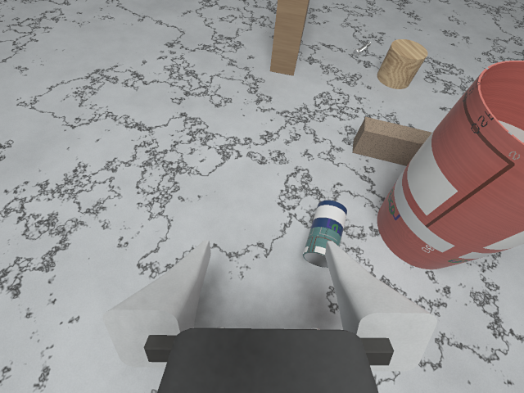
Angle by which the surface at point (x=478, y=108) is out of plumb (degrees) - 0°
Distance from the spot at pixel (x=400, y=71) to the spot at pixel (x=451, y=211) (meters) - 0.251 m
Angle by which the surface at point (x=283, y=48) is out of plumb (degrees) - 0°
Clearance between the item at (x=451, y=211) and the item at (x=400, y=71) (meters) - 0.168 m
